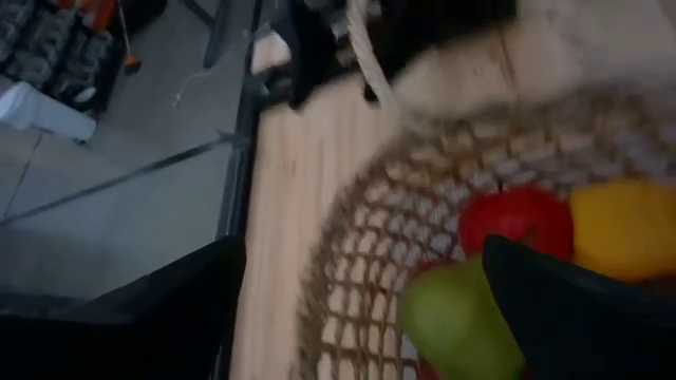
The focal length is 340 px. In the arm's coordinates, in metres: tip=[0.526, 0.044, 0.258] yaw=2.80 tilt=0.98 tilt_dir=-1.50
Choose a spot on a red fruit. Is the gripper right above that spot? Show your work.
Red fruit: at (515, 220)
Going straight down, the gripper lands at: (461, 309)
Gap right in the image ≈ 0.039 m
Gap up in the image ≈ 0.061 m
Image right, in the arm's axes = (cos(yaw), sin(yaw)) = (cos(2.80), sin(2.80)) = (-0.942, 0.335)
Image up, in the arm's axes = (-sin(yaw), cos(yaw)) = (-0.335, -0.942)
Move = gap right * image right + gap up * image up = 0.039 * (-0.942, 0.335) + 0.061 * (-0.335, -0.942) = (-0.057, -0.044) m
Goal = tip + move = (0.526, 0.044) + (-0.057, -0.044) = (0.469, 0.000) m
Length of the move = sqrt((-0.057)^2 + (-0.044)^2) = 0.072 m
Lined up (within 0.02 m)? 0.072 >= 0.02, so no
